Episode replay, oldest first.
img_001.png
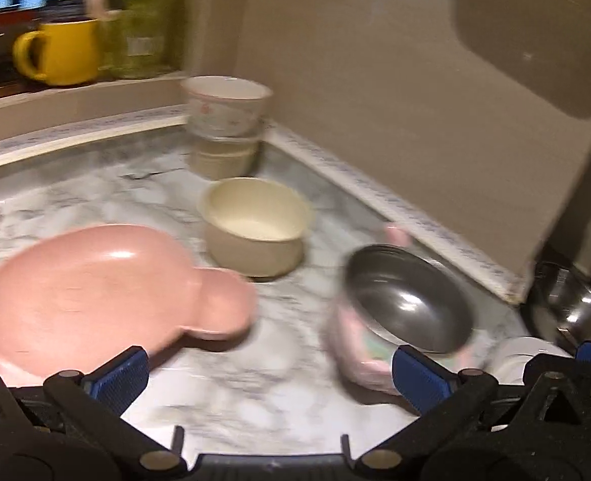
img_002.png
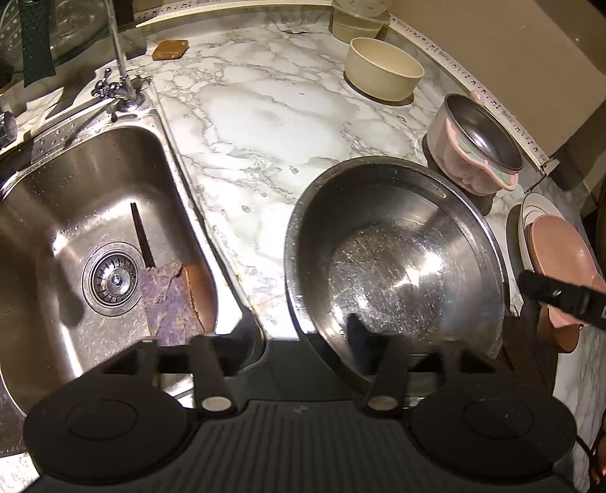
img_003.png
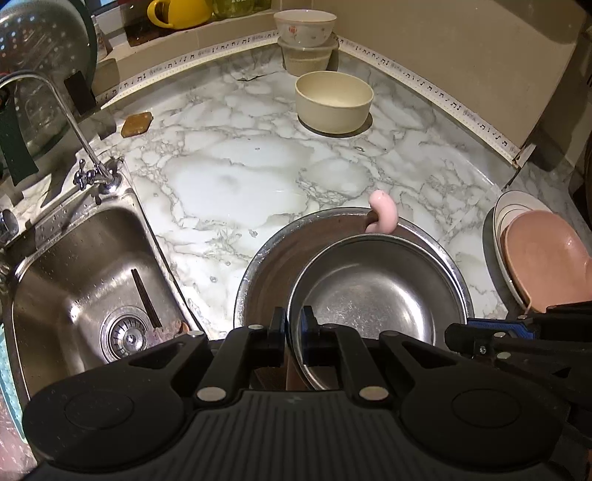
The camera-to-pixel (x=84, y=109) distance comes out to 30 centimetres.
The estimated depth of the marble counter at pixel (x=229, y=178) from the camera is 33 centimetres.
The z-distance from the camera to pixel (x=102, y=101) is 35 centimetres.
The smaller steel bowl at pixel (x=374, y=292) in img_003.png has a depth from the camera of 20 centimetres.
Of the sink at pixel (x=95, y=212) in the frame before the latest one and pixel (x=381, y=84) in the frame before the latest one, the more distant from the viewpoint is the sink at pixel (x=95, y=212) in the frame before the latest one.
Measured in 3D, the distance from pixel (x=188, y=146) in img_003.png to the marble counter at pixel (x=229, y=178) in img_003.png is 10 centimetres.
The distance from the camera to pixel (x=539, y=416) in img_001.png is 7 centimetres.
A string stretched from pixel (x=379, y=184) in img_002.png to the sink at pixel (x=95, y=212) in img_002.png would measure 42 centimetres.
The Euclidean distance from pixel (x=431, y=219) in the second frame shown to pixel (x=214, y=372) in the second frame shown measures 22 centimetres.
